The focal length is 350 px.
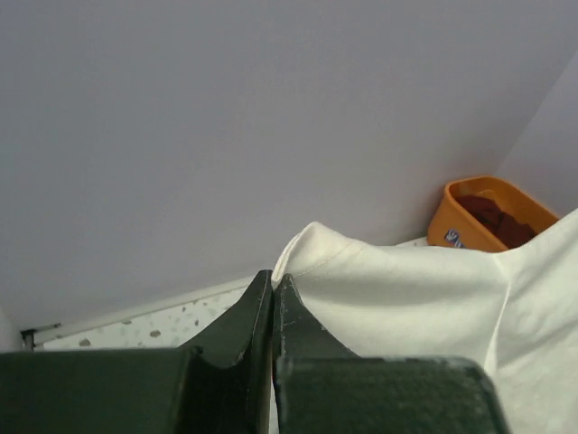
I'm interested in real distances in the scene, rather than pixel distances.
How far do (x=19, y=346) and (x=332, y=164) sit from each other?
0.63m

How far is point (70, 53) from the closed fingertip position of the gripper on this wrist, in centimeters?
39.1

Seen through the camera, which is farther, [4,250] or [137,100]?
[4,250]

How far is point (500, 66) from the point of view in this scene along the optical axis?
72.5 centimetres

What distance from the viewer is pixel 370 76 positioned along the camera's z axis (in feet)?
1.93

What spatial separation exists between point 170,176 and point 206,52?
0.19 m

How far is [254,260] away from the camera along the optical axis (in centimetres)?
76.7

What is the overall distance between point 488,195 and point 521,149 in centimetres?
15.1

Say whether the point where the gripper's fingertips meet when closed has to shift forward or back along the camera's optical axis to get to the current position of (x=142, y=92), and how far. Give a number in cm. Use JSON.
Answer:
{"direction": "forward", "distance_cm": 29.2}

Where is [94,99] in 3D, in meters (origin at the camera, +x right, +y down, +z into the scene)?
(-0.242, -0.146, 0.420)

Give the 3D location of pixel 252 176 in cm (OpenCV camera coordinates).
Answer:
(-7.4, -7.5, 61.2)

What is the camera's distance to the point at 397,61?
1.941 feet

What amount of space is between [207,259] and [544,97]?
0.91 metres

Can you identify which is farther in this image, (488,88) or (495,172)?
(495,172)

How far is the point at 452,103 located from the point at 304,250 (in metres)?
0.71

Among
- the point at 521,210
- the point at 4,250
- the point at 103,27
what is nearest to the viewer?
the point at 103,27

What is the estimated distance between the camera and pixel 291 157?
62.3 centimetres

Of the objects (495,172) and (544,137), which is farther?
(495,172)

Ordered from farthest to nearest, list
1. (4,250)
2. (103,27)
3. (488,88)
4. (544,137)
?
(544,137) > (488,88) > (4,250) > (103,27)

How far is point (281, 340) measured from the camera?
7.8 cm

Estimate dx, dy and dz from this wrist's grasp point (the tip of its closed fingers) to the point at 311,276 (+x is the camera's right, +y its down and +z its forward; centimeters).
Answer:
(1.5, 0.1, 1.0)

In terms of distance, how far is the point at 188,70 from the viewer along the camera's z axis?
0.45 meters

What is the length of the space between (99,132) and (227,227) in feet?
0.91

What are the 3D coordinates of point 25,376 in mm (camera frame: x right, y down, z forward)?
(-24, 14, 31)

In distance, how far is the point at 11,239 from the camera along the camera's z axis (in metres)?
0.48

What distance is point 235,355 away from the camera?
0.221 feet

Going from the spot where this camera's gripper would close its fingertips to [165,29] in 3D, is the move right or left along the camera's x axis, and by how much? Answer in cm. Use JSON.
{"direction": "left", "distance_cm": 14.3}
